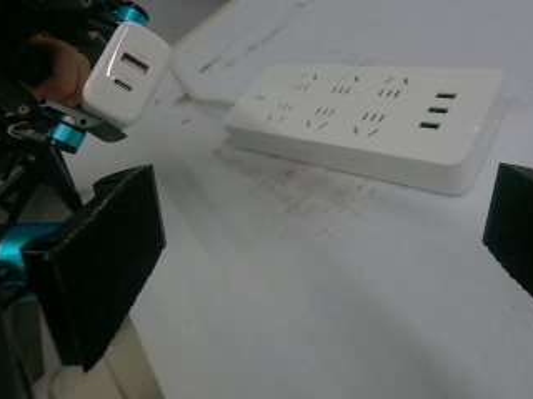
<question>Trimming a strip off just one side edge, which side, left or right, would you crop to cut out the white charger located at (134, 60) but keep the white power strip?</question>
<answer>Left.</answer>
<question>Would turning the camera right reduce the error in centring the white charger?</question>
<answer>No.</answer>
<question>Would the white power strip fit inside a box that only just holds the white charger?</question>
<answer>No.</answer>
<question>To approach the white power strip, should a gripper at the image's centre head right or left in the picture?</question>
<answer>Right.</answer>
<question>Suppose a haze effect is added that grows stronger toward the top of the picture; which of the white charger or the white power strip looks hazier?</question>
<answer>The white charger.</answer>
<question>Is it a mistake to think the white charger is larger in real life than the white power strip?</question>
<answer>Yes.</answer>
